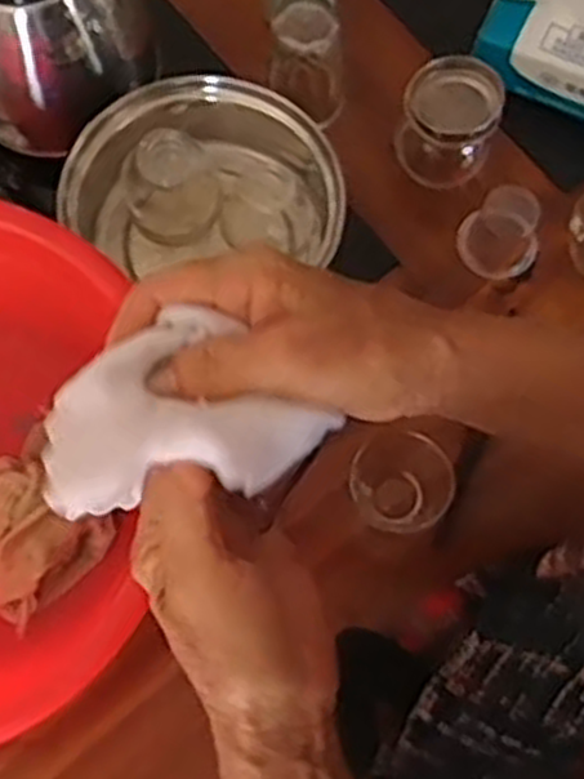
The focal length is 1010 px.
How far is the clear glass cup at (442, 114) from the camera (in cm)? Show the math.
Opposite edges: (447, 55), (447, 189)
True size ≈ 8.9 cm
Size in the image = 189 - 55 = 134 px
Distance from the camera = focal length · true size / size in the image = 1010 · 8.9 / 134 = 67.1 cm
